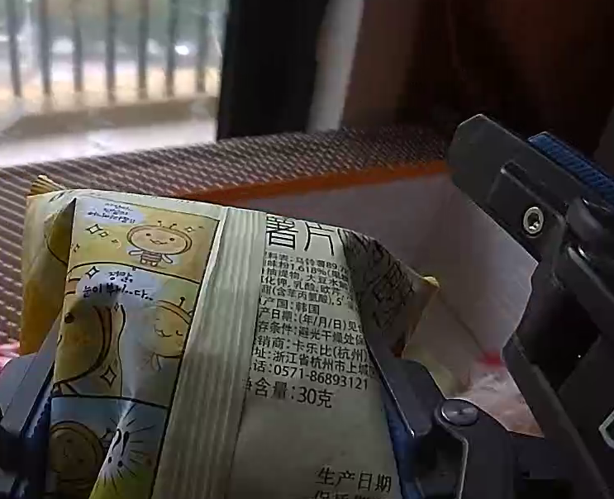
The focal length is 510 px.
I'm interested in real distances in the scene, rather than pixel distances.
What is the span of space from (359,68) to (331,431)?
0.64 meters

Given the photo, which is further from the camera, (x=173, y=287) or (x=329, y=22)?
(x=329, y=22)

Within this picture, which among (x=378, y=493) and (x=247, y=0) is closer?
(x=378, y=493)

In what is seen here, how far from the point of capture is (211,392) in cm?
8.8

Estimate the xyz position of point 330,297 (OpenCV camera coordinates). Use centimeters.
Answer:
(0.5, 1.0, 11.0)

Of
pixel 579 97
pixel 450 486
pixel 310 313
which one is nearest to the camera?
pixel 450 486

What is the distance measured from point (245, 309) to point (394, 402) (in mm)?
35

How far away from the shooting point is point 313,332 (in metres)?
0.10

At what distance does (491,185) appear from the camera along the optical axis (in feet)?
0.45

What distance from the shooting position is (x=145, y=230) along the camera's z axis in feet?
0.34

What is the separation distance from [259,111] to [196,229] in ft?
2.21

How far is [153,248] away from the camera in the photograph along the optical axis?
102mm

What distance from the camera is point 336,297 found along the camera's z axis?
0.11 metres

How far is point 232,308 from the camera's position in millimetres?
101

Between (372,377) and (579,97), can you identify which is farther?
(579,97)

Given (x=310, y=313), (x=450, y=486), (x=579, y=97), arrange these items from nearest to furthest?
1. (x=450, y=486)
2. (x=310, y=313)
3. (x=579, y=97)

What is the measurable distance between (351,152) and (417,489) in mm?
543

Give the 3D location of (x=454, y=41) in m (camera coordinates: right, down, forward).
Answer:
(0.213, -0.273, 0.633)

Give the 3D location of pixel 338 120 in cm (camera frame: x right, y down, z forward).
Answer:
(4.8, -18.4, 71.5)

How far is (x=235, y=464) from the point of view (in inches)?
3.20

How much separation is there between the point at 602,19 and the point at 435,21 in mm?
242

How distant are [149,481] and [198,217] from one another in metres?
0.06

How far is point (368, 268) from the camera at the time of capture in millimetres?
124
